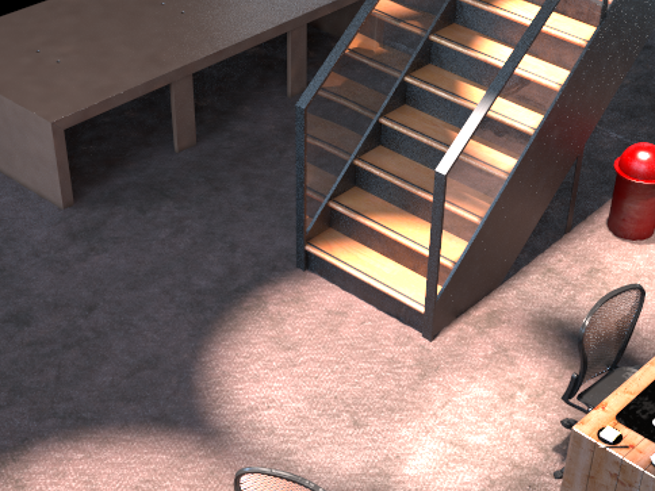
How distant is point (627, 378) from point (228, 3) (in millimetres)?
5100

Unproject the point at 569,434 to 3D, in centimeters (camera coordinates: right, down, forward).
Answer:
(145, 114, 708)

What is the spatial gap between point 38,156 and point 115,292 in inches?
53.7

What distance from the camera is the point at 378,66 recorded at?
26.7ft

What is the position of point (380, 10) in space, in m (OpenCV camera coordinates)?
(0.35, -1.54, 7.91)

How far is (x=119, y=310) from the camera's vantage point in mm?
8006

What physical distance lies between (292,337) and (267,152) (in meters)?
2.32

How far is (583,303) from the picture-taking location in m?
8.14

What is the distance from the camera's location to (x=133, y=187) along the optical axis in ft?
30.3

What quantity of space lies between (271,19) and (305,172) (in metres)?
2.49

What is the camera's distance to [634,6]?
808 cm

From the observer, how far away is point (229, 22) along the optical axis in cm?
994

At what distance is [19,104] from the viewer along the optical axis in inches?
344

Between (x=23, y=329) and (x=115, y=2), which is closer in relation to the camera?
(x=23, y=329)

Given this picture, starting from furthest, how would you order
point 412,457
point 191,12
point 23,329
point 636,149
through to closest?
1. point 191,12
2. point 636,149
3. point 23,329
4. point 412,457

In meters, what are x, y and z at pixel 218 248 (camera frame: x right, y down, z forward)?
(-0.77, 0.02, 8.61)

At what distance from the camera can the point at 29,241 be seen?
8.63 meters

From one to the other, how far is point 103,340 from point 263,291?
112 cm

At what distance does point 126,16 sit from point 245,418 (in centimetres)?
417

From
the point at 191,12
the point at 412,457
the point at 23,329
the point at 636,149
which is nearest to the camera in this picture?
the point at 412,457

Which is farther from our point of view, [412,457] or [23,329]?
[23,329]

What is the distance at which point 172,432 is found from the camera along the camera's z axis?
7085mm

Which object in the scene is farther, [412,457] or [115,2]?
[115,2]
